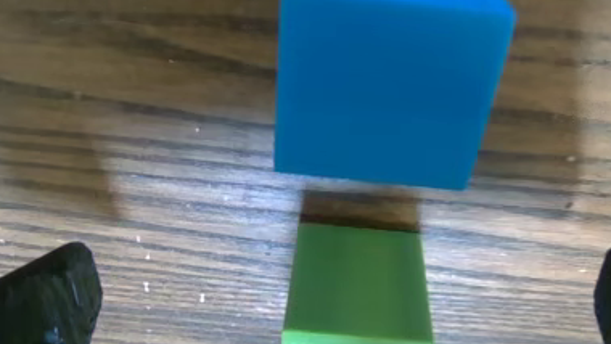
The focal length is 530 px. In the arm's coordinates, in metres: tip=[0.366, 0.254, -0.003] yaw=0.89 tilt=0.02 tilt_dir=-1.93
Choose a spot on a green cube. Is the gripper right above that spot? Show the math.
Green cube: pixel (357, 307)
Where the gripper would land: (347, 271)
Error right in the image ~ 0.001 m
Error up in the image ~ -0.002 m
Image right, in the arm's axes = (cos(yaw), sin(yaw)) = (cos(0.89), sin(0.89)) = (0.629, 0.777)
Image up, in the arm's axes = (-sin(yaw), cos(yaw)) = (-0.777, 0.629)
Move = error right * image right + error up * image up = 0.001 * (0.629, 0.777) + (-0.002) * (-0.777, 0.629) = (0.002, 0.000) m
New position = tip + move = (0.366, 0.254) + (0.002, 0.000) = (0.368, 0.254) m
Distance to move = sqrt(0.002**2 + 0.000**2) = 0.002 m
Lined up (within 0.02 m)? 0.002 < 0.02, so yes
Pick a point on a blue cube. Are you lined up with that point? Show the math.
Blue cube: pixel (388, 57)
Where the gripper would land: (347, 271)
Error right in the image ~ 0.004 m
Error up in the image ~ 0.049 m
Image right, in the arm's axes = (cos(yaw), sin(yaw)) = (cos(0.89), sin(0.89)) = (0.629, 0.777)
Image up, in the arm's axes = (-sin(yaw), cos(yaw)) = (-0.777, 0.629)
Move = error right * image right + error up * image up = 0.004 * (0.629, 0.777) + 0.049 * (-0.777, 0.629) = (-0.036, 0.034) m
New position = tip + move = (0.366, 0.254) + (-0.036, 0.034) = (0.330, 0.288) m
Distance to move = sqrt((-0.036)**2 + 0.034**2) = 0.050 m
Lined up (within 0.02 m)? 0.050 >= 0.02, so no
